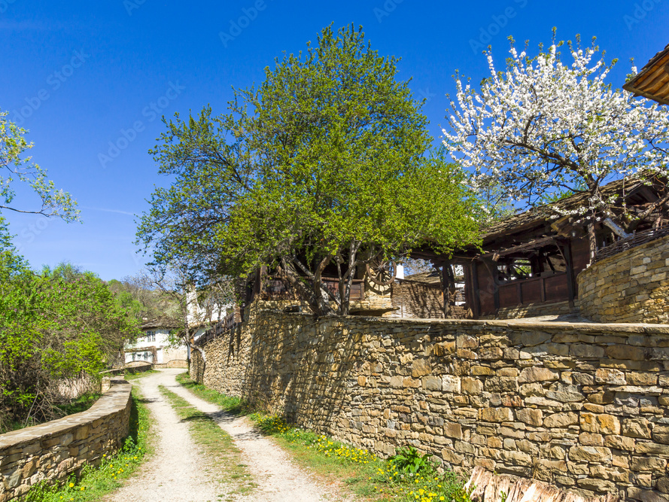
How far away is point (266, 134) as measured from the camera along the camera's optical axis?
39.6 feet

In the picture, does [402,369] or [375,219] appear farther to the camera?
[375,219]

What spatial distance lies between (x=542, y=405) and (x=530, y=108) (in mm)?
10208

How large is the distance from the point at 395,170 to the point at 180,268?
7.73m

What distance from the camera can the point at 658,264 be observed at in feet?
23.0

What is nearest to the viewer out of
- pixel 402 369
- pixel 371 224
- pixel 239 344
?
pixel 402 369

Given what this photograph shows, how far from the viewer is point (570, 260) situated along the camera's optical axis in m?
12.7

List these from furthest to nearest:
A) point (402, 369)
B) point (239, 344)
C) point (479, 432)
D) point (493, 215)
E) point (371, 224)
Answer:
point (239, 344)
point (493, 215)
point (371, 224)
point (402, 369)
point (479, 432)

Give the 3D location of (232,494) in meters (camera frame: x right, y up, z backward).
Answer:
(-1.57, -3.76, -6.75)

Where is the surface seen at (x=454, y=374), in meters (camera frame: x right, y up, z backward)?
(1.88, -1.94, -6.84)

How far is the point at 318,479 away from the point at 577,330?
485 cm

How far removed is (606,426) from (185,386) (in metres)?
25.9

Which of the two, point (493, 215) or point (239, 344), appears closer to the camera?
point (493, 215)

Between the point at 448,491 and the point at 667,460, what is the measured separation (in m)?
2.69

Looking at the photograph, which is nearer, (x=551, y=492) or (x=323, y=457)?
(x=551, y=492)

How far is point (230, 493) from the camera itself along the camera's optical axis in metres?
6.82

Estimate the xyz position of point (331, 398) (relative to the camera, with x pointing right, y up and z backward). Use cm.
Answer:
(-7, -327, -968)

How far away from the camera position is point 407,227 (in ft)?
31.5

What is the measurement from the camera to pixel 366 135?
34.5 feet

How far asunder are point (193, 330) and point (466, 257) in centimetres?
2551

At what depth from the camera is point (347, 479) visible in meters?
7.26

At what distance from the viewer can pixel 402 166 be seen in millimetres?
10559

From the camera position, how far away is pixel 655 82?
778 centimetres
